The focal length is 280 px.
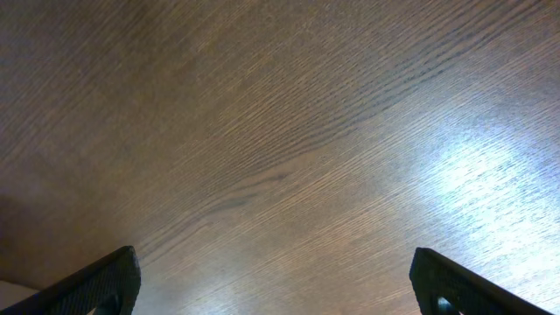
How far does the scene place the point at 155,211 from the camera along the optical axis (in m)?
0.299

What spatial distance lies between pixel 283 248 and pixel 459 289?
0.797ft

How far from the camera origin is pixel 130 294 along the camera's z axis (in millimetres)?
89

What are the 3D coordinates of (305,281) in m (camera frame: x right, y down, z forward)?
(0.032, 0.139, 0.315)

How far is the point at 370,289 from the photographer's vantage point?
1.023 ft

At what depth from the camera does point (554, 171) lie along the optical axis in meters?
0.250

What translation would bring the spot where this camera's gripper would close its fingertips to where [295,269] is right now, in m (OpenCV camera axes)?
(0.020, 0.090, 0.216)

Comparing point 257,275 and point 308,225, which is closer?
point 308,225

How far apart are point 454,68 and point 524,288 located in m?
0.248

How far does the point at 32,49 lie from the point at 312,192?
0.935ft

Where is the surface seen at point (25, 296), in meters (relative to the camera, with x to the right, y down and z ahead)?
(-0.317, 0.176, 0.355)

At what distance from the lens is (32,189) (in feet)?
0.994

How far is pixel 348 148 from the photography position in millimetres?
258

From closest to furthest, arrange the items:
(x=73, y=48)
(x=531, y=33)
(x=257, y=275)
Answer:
(x=531, y=33) → (x=73, y=48) → (x=257, y=275)

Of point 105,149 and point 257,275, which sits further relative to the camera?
point 257,275

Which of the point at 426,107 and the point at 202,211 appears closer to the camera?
the point at 426,107

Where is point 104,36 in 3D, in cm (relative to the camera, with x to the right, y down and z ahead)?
(-14.8, -10.3, 24.1)

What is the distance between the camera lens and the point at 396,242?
28.8cm

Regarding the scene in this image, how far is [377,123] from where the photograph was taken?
0.814 ft

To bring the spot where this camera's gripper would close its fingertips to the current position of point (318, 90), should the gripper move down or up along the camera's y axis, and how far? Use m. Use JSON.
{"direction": "up", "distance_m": 0.091}

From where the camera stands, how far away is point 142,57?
245 millimetres

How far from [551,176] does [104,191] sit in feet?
1.408

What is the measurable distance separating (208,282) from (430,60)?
1.041 ft

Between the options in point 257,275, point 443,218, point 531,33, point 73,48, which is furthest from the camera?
point 257,275

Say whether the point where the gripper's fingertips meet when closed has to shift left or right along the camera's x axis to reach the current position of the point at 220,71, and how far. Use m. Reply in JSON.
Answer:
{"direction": "left", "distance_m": 0.048}

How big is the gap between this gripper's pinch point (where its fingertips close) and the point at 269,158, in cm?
17.6

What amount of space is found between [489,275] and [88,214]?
1.419 ft
